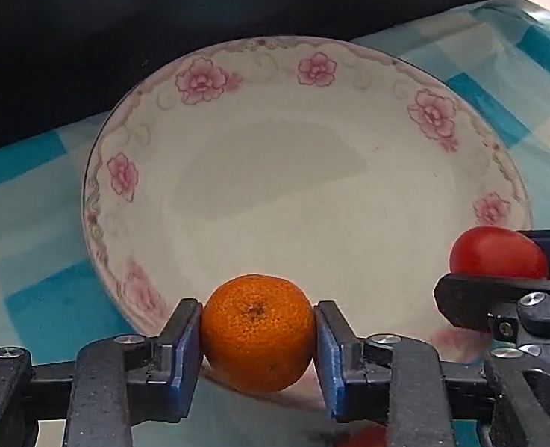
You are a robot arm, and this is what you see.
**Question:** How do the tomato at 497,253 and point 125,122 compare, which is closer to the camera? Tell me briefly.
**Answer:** The tomato at 497,253 sits closer.

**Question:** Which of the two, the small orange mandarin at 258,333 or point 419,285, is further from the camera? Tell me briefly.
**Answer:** It would be point 419,285.

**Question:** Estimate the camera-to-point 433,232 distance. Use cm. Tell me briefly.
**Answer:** It's about 23.3 cm away.

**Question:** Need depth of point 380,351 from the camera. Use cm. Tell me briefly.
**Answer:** Somewhere near 10.8 cm.

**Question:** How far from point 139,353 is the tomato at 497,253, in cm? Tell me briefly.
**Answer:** About 11.7 cm, straight-line.

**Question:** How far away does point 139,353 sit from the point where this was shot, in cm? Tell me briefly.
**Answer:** That's 10.8 cm.

